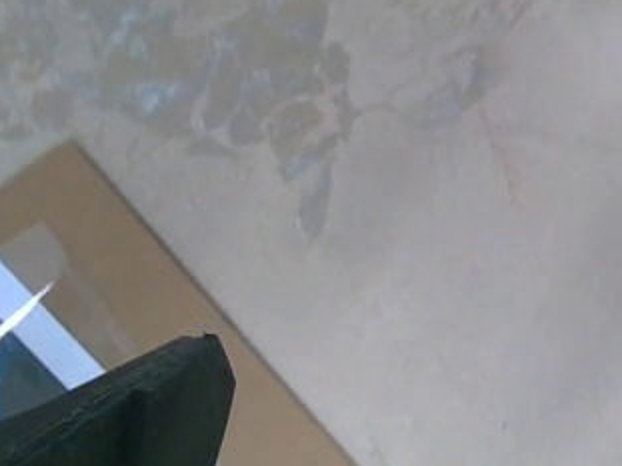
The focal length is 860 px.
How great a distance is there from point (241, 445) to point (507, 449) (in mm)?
121

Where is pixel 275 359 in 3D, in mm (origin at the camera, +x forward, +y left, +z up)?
(408, 14, -57)

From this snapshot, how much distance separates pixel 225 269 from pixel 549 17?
200 mm

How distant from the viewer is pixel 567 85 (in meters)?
0.41

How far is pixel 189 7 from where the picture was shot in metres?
0.42

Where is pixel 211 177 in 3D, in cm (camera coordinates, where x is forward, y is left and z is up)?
(41.6, 4.3, 2.6)

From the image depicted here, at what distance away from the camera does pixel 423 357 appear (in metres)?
0.41

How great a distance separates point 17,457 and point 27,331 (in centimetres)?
32.4

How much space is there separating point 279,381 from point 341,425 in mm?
35

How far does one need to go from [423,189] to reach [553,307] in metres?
0.09

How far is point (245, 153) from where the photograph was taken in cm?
41.7

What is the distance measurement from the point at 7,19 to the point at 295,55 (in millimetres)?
127

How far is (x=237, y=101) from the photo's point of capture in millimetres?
419

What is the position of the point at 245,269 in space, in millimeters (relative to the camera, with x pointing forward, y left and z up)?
(412, 28, -16)

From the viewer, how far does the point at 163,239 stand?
0.41 meters

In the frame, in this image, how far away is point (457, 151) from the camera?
1.358 ft

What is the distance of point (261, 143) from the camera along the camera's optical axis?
0.42m

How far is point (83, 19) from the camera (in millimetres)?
424

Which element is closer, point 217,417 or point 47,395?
point 217,417

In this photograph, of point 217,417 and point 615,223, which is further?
point 615,223
